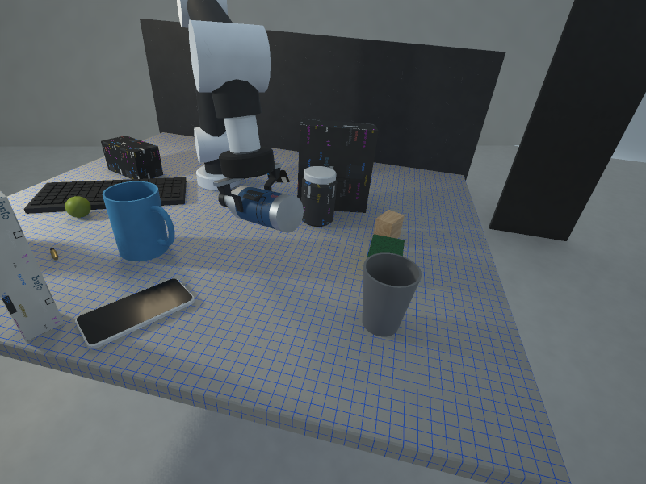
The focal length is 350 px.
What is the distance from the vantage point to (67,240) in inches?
25.06

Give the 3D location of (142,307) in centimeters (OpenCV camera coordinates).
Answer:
(-25.8, 9.4, 49.8)

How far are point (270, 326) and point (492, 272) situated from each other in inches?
16.74

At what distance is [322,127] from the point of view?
711 mm

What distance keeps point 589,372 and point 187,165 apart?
1777 millimetres

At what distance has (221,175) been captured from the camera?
855 mm

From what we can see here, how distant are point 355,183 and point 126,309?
1.657ft

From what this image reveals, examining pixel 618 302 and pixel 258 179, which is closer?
pixel 258 179

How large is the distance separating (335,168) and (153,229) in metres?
0.384

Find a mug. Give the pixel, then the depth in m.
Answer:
[138, 220], 0.563 m

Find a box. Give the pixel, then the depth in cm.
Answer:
(132, 157), 83.7 cm

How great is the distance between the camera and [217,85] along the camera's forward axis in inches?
17.35

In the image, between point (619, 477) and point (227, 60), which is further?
point (619, 477)

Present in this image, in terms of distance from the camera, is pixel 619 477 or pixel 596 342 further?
pixel 596 342

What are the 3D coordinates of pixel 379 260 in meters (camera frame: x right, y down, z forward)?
(0.080, 0.027, 0.497)

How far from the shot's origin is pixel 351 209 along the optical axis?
81.1 centimetres

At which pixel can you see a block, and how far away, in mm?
(389, 224), 676 mm

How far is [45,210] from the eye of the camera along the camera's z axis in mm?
711

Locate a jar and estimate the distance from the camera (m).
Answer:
(318, 195), 0.700 m

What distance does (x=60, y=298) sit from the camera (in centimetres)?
51.3

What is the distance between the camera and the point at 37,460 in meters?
1.053
